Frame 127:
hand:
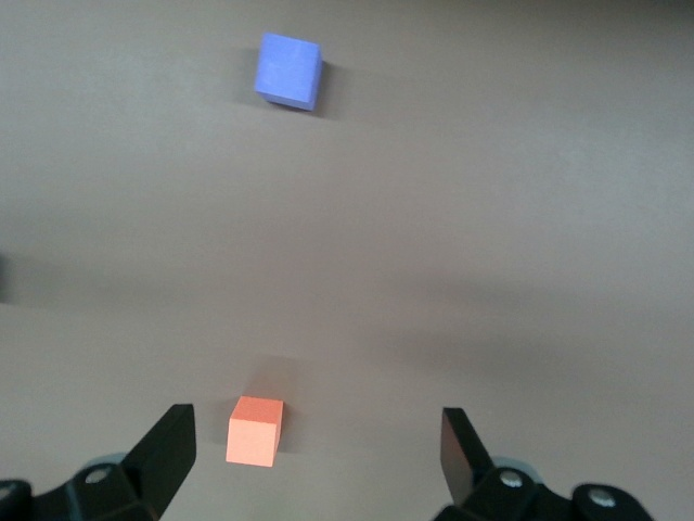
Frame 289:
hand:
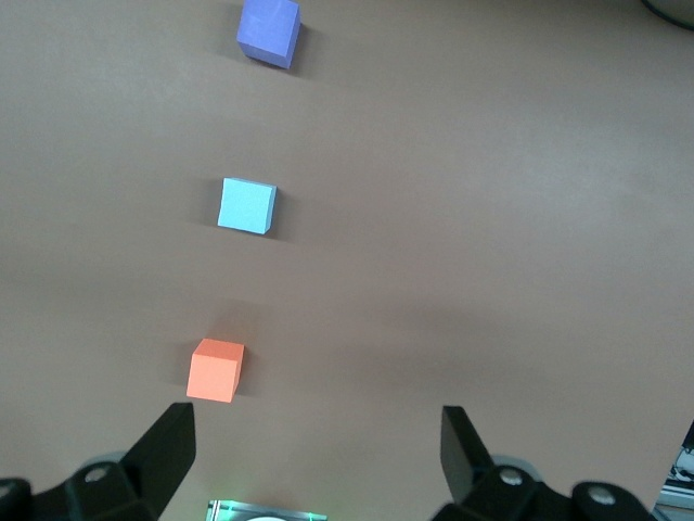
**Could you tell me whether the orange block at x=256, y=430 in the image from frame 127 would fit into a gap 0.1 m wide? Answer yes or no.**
yes

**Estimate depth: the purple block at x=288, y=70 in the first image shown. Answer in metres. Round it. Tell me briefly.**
Around 0.44 m.

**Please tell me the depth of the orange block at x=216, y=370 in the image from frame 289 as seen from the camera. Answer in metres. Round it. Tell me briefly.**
Roughly 0.56 m from the viewpoint.

